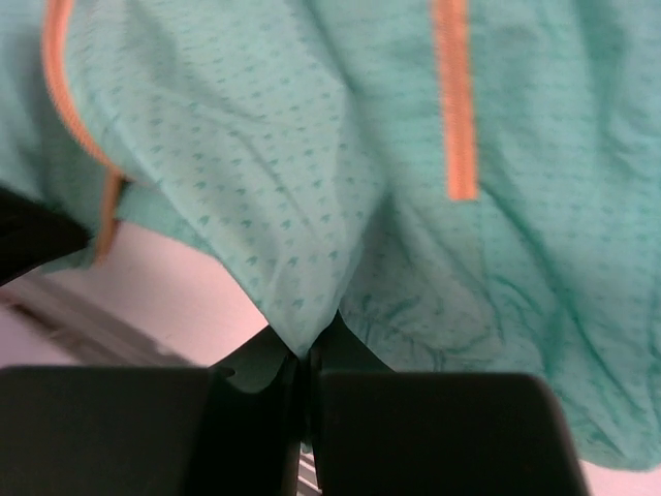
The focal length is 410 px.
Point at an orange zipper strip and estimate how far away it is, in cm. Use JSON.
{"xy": [455, 82], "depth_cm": 15.3}
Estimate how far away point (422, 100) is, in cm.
15.7
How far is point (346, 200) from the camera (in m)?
0.136
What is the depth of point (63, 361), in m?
0.267
